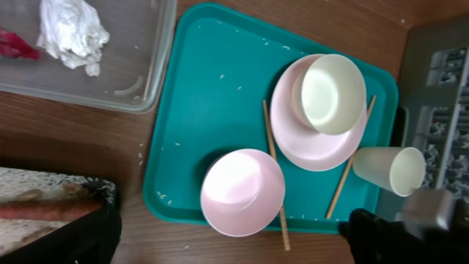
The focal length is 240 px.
Operator: Which way is the small white cup seen at [390, 167] from the fingertips, left or right, and how far?
Robot: 233 millimeters to the right
Operator: How far is the white bowl seen at [330, 89] from the end effector fingertips?
Robot: roughly 355 millimeters
Operator: Going by the picture from the wrist, should the gripper shift up or shift down to point at the teal tray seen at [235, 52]?
Robot: up
